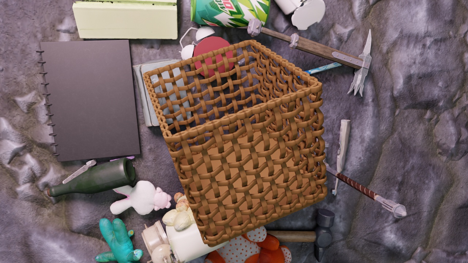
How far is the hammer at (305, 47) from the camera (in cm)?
69.3
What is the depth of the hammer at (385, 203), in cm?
63.6
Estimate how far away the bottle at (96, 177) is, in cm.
67.3
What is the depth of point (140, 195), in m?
0.690
